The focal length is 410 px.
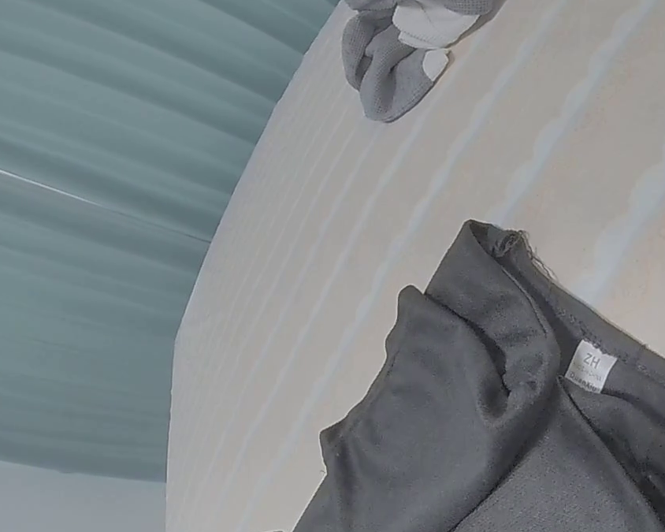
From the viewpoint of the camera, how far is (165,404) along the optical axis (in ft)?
6.796

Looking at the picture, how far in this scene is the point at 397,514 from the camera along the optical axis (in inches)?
7.11

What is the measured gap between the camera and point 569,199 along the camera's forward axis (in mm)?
176

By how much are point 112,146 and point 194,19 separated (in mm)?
506

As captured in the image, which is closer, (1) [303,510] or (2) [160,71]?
(1) [303,510]

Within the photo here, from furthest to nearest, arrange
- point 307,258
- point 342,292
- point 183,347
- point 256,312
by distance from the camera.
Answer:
point 183,347 → point 256,312 → point 307,258 → point 342,292

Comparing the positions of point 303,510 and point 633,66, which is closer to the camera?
point 633,66

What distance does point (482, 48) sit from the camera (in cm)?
30.0

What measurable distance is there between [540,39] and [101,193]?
1.638 meters

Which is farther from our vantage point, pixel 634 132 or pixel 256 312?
pixel 256 312

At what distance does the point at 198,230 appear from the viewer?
5.544 ft

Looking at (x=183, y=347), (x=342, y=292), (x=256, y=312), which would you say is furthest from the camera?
(x=183, y=347)

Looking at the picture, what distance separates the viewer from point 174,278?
5.781 ft

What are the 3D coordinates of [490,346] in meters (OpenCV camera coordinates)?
(0.071, 0.036, 0.175)

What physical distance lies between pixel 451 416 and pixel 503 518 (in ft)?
0.175

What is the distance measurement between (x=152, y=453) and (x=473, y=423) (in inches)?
99.70

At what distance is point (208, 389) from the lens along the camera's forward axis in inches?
30.26

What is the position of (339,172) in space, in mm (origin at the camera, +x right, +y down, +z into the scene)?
(6, -105, 472)

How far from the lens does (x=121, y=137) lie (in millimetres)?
1456

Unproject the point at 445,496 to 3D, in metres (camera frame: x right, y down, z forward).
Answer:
(0.045, 0.101, 0.157)

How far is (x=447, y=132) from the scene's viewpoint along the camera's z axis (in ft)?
0.978

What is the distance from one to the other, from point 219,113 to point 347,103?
107.7cm

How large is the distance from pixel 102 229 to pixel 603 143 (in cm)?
175.7
